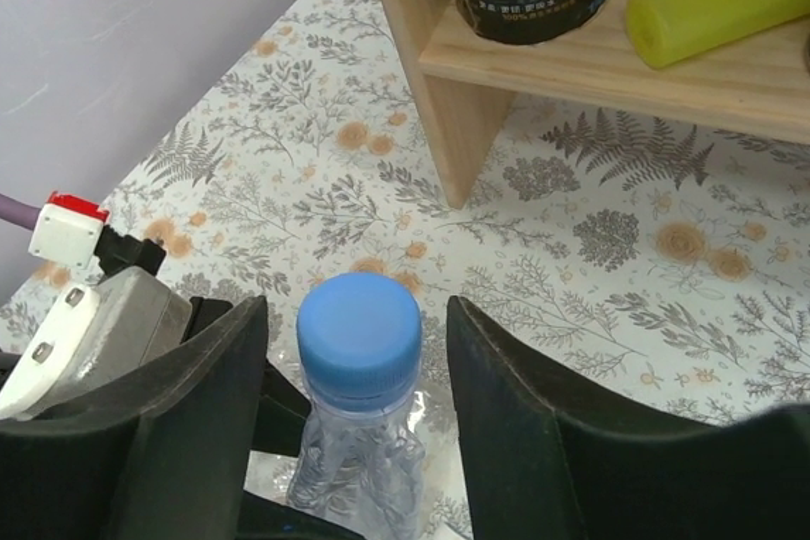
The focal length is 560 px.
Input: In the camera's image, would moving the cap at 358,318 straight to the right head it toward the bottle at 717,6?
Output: yes
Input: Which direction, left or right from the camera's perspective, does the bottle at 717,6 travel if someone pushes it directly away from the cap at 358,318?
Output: right
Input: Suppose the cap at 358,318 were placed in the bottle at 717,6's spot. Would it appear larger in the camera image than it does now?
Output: no
